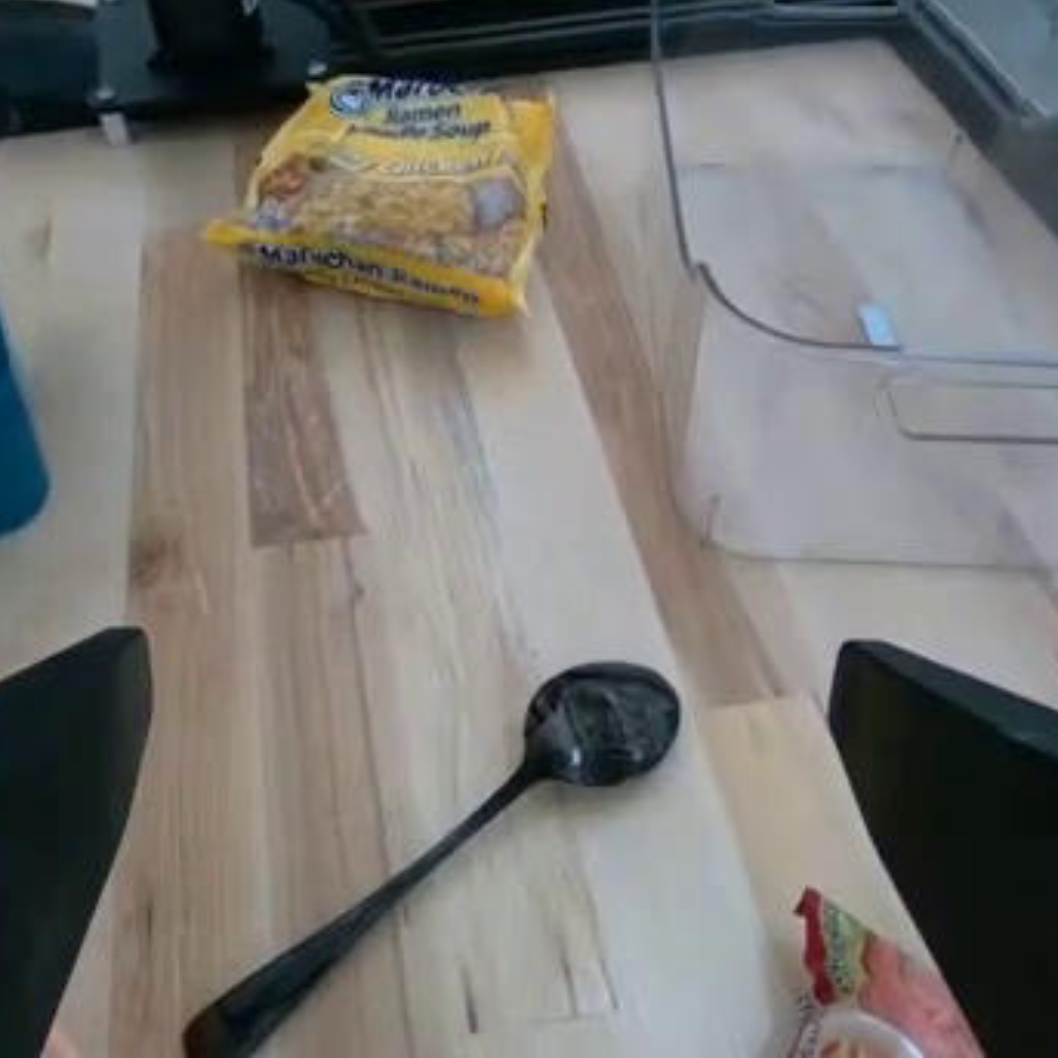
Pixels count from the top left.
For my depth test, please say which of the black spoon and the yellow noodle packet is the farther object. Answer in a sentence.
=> Comparing how far the black spoon and the yellow noodle packet are from the camera, the farther is the yellow noodle packet.
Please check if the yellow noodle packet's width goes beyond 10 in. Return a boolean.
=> false
